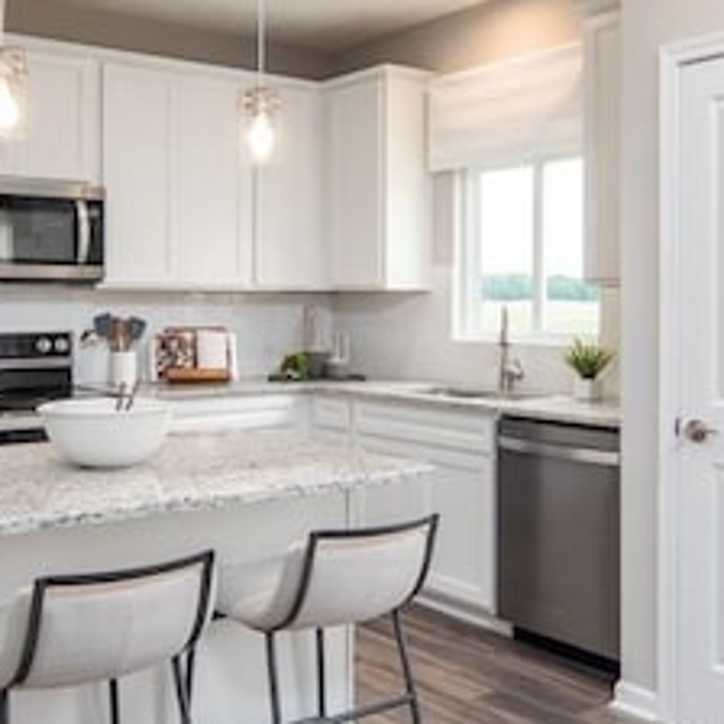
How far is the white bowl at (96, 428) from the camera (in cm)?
242.8
